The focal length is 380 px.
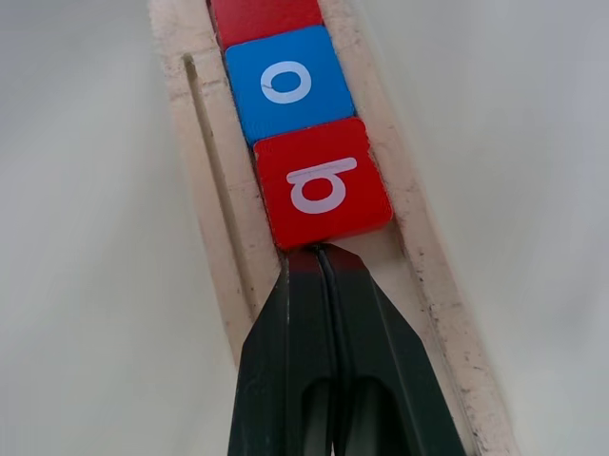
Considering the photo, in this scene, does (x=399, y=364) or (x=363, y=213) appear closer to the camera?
(x=399, y=364)

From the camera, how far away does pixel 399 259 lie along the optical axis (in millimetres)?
102

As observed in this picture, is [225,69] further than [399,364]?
Yes

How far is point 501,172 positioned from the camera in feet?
0.378

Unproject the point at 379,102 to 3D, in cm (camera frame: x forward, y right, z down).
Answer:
(10.7, 2.3, -3.6)

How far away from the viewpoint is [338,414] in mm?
61

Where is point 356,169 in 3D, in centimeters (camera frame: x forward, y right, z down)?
(9.7, 1.5, -1.5)

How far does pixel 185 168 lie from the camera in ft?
0.344

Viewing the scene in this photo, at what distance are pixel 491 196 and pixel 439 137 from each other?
0.024 metres

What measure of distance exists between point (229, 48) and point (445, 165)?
7.3 centimetres

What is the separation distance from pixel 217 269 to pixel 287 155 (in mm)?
35

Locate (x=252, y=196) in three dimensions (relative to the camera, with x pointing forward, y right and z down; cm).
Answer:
(10.2, -1.2, -0.9)

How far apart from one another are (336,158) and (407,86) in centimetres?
4.7

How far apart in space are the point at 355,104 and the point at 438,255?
1.87 inches

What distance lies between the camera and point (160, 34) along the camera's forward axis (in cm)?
11.3

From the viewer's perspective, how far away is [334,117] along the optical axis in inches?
3.94

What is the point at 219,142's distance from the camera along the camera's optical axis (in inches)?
4.15

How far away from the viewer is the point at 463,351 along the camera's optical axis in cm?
9.0

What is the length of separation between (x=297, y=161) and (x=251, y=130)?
1.6cm

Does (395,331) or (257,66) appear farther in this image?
(257,66)

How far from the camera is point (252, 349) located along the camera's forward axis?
64mm
